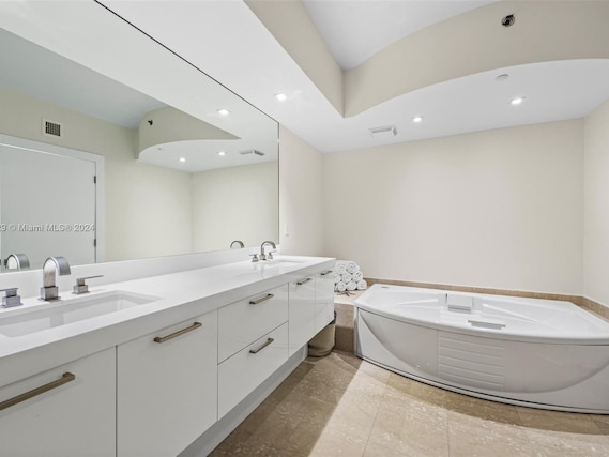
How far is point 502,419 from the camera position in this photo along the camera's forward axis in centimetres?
176

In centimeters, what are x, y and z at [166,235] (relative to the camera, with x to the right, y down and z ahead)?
(-81, 4, 163)

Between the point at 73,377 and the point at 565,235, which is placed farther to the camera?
the point at 565,235

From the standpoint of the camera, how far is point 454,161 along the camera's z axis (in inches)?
117

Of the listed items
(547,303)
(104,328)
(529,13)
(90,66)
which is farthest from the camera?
(547,303)

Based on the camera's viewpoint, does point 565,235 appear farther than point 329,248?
No

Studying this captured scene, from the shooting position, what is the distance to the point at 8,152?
0.99 m

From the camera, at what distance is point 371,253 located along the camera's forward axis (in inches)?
133

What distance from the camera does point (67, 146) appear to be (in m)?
1.16

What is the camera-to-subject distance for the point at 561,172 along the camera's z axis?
260 centimetres

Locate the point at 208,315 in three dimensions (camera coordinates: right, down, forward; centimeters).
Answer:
(-38, 34, 109)

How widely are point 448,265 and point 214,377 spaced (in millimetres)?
2669

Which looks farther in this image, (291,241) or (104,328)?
(291,241)

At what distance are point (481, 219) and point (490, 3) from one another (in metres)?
1.80

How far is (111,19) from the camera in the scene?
1.26m

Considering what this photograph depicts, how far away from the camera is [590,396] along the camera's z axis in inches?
71.1

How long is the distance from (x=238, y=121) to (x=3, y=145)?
1383 millimetres

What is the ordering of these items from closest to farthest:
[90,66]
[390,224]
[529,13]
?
[90,66] < [529,13] < [390,224]

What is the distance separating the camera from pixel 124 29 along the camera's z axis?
1319mm

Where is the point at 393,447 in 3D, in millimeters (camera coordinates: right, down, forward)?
(474, 1175, 1510)

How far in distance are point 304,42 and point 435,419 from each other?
253cm

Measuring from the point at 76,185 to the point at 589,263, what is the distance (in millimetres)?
3714

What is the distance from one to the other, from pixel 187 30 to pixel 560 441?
9.63 feet
